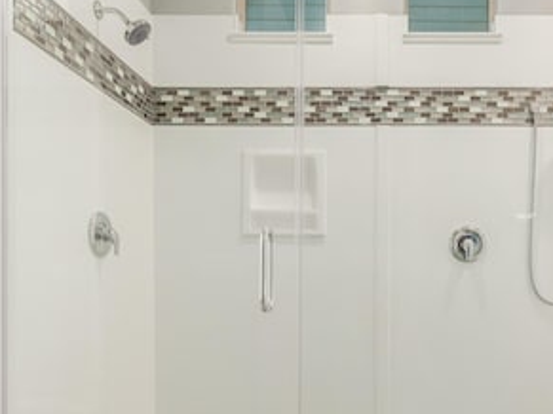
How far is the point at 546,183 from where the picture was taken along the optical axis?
2.68 m

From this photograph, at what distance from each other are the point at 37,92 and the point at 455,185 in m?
1.46

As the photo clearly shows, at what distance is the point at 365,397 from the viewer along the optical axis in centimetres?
258

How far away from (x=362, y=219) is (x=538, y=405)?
0.94 metres

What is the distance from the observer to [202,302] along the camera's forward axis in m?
2.15

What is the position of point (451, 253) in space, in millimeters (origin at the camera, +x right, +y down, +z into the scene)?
(648, 172, 2719)

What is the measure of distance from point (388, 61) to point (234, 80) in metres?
0.72

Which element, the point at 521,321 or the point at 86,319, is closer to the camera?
the point at 86,319

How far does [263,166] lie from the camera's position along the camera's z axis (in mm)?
2147

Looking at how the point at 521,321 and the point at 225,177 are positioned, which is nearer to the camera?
the point at 225,177

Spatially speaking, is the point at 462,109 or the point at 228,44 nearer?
the point at 228,44

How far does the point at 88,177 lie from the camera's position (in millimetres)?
2177

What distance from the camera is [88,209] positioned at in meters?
2.16

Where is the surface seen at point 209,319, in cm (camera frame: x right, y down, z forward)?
(-19, 32, 214)

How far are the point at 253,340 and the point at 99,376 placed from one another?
45 cm

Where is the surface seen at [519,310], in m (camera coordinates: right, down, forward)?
(0.89, 0.38, 2.65)

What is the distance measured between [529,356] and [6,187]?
5.99 feet

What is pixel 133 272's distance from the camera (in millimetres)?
2209

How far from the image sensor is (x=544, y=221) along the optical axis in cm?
267

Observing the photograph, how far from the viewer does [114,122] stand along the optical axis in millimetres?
2272

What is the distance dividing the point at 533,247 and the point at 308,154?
35.4 inches
